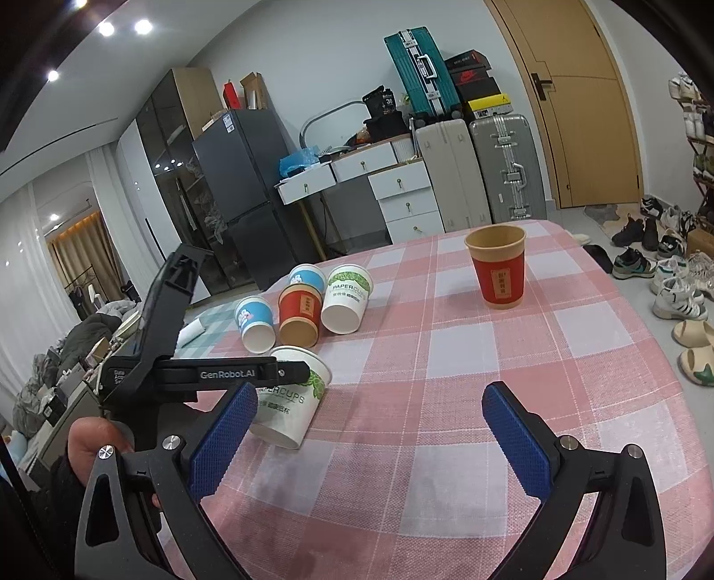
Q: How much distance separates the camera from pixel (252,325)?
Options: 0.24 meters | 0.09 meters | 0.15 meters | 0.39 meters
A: 0.39 meters
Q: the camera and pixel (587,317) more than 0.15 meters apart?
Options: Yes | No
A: Yes
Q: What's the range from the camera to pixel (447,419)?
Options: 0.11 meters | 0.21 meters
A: 0.21 meters
